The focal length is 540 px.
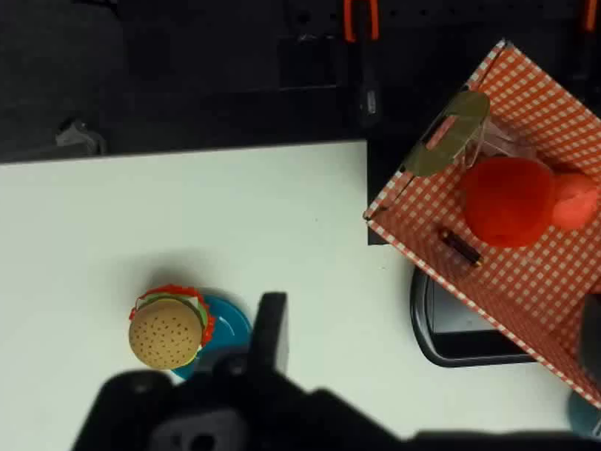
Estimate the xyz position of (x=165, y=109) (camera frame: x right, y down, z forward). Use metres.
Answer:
(-0.306, -0.264, 1.262)

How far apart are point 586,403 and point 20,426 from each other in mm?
615

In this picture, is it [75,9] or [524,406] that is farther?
[75,9]

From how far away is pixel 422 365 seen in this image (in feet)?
1.94

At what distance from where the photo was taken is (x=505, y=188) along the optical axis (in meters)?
0.45

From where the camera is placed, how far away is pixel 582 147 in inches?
17.99

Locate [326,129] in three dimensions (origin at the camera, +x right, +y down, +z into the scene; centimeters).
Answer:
(6.2, -22.2, 127.0)

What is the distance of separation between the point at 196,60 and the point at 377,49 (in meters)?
0.16

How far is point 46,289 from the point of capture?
0.56m

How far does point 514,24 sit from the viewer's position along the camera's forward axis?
1.554ft

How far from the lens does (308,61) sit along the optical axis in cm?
47.9

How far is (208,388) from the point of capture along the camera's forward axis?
0.11 m

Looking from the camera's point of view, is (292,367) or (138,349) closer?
(138,349)

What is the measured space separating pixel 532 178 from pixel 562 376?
0.17 metres

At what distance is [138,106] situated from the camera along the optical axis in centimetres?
126.1

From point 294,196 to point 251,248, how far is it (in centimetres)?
7.0

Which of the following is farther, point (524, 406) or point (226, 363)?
point (524, 406)

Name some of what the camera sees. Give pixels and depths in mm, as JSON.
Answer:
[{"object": "black tray", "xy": [421, 315], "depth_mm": 553}]
